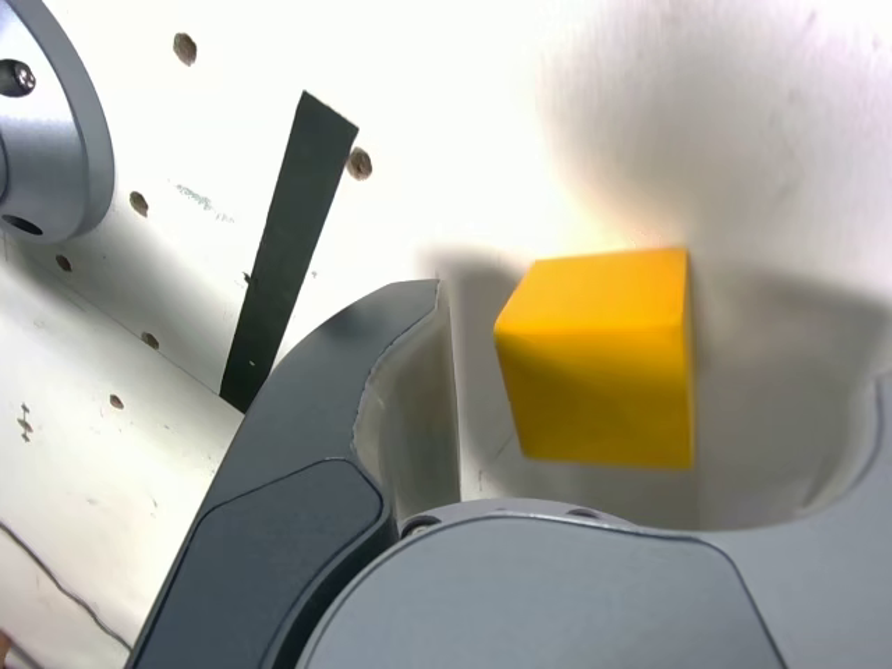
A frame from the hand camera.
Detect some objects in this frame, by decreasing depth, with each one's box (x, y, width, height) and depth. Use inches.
black tape strip: [220, 92, 138, 321]; 6.3 in
yellow cube: [495, 248, 199, 220]; 4.5 in

